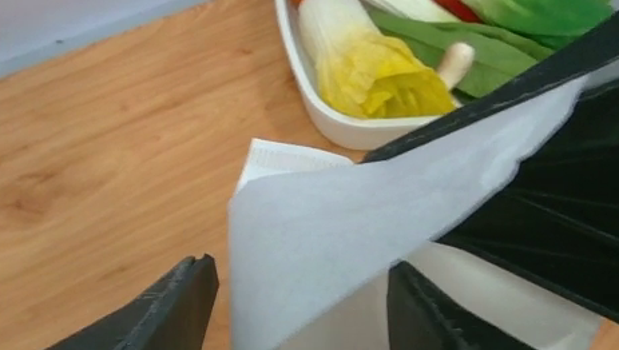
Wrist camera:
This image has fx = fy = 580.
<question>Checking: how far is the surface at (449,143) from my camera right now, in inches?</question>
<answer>The surface at (449,143) sits about 4.9 inches away.</answer>
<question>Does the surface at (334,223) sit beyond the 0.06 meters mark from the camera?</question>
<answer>Yep.</answer>
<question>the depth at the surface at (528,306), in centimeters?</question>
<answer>13.9 centimeters, roughly.</answer>
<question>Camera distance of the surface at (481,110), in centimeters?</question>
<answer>Around 12.6 centimeters.</answer>
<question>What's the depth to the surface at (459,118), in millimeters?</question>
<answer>Maybe 129 millimeters.</answer>
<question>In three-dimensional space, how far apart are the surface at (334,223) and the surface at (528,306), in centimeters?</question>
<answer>Estimated: 5.6 centimeters.</answer>
